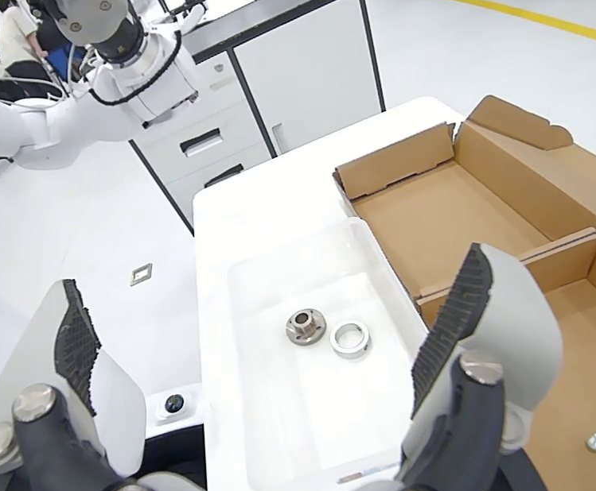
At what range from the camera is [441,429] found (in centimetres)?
7.0

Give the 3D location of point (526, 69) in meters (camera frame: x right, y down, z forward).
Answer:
(1.252, -0.978, 2.152)

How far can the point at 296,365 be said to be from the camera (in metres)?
0.492

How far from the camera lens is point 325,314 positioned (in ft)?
1.764

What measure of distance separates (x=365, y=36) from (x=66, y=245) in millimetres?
2273

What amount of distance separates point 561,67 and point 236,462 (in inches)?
97.95

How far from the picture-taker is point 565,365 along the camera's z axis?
392 millimetres

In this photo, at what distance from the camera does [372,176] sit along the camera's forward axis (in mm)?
678

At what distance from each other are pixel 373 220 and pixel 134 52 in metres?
0.414

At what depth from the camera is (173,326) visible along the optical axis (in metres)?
1.553

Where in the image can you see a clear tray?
(235, 297)

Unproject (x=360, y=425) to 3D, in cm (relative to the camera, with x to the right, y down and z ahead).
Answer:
(6.4, 19.7, 41.2)

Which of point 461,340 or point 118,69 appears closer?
point 461,340

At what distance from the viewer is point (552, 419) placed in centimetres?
36.0

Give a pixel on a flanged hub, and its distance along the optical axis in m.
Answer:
(305, 326), 0.504 m

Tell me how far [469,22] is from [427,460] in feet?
11.332

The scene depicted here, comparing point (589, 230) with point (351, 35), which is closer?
point (589, 230)

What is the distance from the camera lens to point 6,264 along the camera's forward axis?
2.549 meters

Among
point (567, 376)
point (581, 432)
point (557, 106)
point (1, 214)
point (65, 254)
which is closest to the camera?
point (581, 432)

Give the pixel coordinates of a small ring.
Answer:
[351,338]
